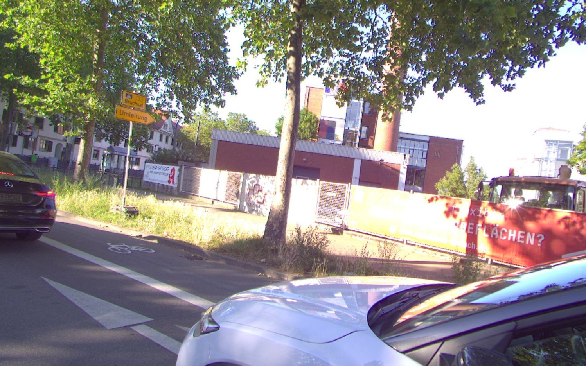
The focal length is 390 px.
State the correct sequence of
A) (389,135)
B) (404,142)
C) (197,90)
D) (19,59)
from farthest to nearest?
(404,142) > (389,135) > (19,59) > (197,90)

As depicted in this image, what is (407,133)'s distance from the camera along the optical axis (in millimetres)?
61956

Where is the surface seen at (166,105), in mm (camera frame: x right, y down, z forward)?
(-6519, -3851, 20376)

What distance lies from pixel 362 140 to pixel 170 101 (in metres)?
45.4

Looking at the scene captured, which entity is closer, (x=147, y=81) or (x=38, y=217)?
(x=38, y=217)

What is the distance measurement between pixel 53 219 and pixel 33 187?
0.58 metres

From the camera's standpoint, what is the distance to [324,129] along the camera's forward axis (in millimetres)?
54427

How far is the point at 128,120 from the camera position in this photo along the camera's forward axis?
11.1 m

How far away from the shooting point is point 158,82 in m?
19.7

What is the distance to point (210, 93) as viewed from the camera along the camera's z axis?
2023cm

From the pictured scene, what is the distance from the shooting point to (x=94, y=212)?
1107 cm

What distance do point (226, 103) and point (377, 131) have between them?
39447 mm

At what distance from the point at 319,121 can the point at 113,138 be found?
104 ft

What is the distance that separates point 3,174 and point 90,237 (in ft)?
7.83

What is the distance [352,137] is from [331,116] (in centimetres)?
795

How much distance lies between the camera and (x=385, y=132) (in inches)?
2134

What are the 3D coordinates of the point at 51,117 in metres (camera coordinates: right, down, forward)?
(-9.04, -2.35, 14.89)

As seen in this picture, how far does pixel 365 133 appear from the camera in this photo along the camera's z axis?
6239 centimetres

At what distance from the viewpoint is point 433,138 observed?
2429 inches

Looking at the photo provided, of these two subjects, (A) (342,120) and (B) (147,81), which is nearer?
(B) (147,81)

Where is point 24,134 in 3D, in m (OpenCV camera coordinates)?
(-36.69, -6.33, 54.32)

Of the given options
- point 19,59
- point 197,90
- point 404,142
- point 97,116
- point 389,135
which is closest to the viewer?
point 97,116

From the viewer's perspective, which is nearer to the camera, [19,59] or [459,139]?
[19,59]
